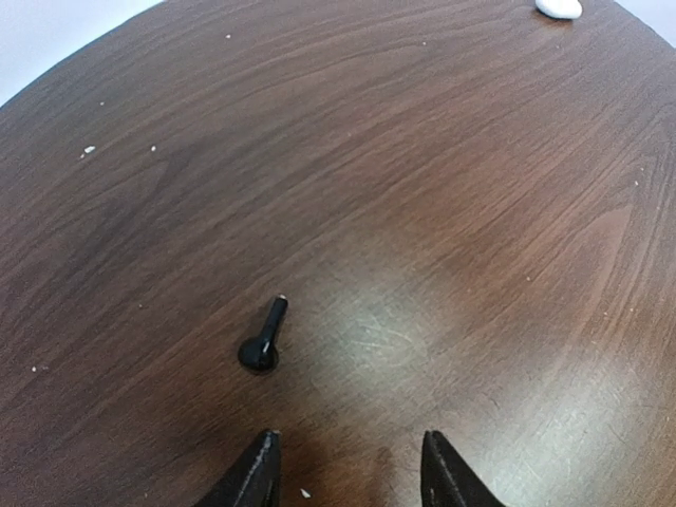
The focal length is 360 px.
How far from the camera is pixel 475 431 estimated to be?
13.4 centimetres

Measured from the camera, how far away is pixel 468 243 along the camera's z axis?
0.17 m

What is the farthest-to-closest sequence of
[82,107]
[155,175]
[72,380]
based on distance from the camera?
[82,107] → [155,175] → [72,380]

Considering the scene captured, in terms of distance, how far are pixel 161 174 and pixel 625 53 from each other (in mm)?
489

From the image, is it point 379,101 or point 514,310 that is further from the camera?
point 379,101

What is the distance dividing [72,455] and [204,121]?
0.653ft

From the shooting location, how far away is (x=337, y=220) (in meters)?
0.17

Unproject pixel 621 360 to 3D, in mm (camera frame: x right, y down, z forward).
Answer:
(146, 51, 146)

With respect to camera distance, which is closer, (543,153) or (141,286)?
(141,286)

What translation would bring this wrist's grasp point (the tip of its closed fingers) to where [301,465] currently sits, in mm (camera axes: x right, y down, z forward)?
(-19, 28, 34)

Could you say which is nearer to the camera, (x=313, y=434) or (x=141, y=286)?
(x=313, y=434)

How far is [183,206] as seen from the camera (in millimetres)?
170

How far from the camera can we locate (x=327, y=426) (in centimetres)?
13.4

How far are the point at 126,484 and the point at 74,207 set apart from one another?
156 mm

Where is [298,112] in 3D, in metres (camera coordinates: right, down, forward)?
(-0.029, -0.091, 0.198)

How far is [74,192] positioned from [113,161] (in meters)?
0.03

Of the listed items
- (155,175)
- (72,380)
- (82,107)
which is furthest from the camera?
(82,107)

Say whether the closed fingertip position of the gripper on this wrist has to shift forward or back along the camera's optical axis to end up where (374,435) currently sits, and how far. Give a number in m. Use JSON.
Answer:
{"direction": "forward", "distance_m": 0.040}

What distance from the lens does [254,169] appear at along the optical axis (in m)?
0.18

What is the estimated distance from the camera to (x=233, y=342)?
0.14m

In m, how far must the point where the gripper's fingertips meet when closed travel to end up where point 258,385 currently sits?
0.06

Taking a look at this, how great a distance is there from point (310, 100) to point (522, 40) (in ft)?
0.70

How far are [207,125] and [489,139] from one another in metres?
0.17

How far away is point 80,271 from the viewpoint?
0.15 meters

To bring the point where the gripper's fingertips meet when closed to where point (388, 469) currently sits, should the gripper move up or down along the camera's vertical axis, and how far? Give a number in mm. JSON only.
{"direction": "down", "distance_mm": 30}

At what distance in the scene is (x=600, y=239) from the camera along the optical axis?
0.571 ft

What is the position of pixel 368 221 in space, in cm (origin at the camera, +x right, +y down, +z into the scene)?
(1.0, -2.1, 17.0)
